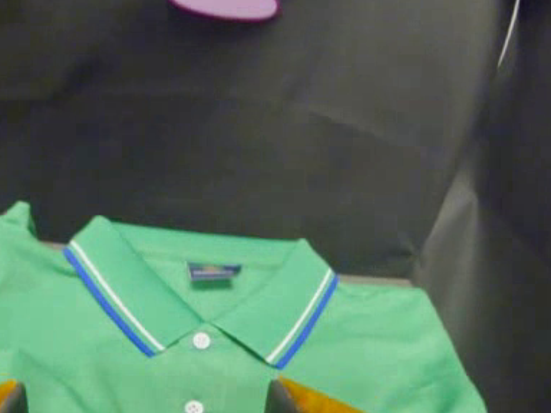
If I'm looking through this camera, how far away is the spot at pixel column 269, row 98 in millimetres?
558
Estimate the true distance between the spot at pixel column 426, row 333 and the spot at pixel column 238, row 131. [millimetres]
394
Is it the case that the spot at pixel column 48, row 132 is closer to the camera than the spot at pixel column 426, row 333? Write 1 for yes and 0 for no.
0
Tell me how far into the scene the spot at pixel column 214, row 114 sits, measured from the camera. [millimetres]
559
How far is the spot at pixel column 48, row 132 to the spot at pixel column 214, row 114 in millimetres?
216
